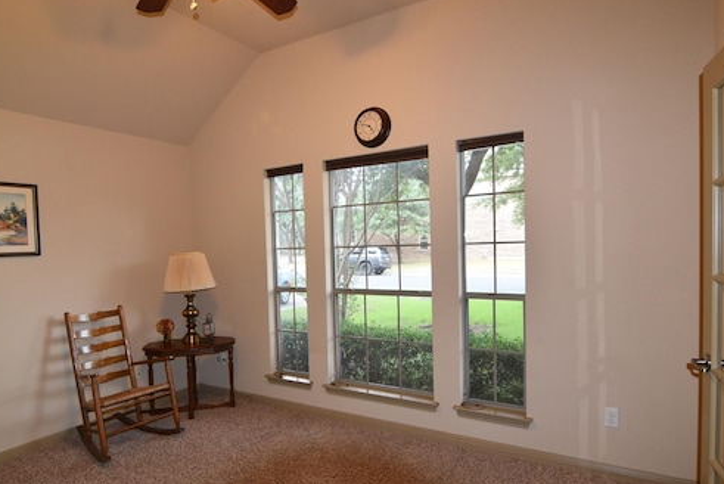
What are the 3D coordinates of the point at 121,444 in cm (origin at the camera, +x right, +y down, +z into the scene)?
(-178, 150, 308)

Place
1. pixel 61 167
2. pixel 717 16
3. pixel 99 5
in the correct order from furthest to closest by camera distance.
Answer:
pixel 61 167 → pixel 99 5 → pixel 717 16

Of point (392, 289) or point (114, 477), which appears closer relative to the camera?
point (114, 477)

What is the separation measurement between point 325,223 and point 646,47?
2329 mm

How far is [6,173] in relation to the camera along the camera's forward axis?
3.01 m

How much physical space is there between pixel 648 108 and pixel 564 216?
700mm

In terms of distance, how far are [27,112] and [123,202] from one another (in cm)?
95

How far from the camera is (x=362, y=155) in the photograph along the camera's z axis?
11.3 feet

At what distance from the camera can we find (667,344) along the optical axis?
2537 mm

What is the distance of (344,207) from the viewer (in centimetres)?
366

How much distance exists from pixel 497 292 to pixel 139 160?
326 cm

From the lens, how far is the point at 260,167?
394 cm

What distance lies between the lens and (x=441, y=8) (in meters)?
3.10

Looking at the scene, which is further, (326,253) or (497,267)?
(326,253)

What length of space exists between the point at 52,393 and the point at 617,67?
4405 millimetres

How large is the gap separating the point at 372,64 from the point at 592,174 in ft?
5.61

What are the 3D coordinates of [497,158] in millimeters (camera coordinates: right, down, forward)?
(896, -551, 3050)

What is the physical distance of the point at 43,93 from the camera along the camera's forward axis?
3078 millimetres

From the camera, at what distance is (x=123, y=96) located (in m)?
3.49

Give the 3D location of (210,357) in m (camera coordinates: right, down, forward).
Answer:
(-1.55, 1.18, 4.32)

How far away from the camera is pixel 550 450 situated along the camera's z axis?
281cm

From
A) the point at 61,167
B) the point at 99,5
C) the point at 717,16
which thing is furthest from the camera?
the point at 61,167
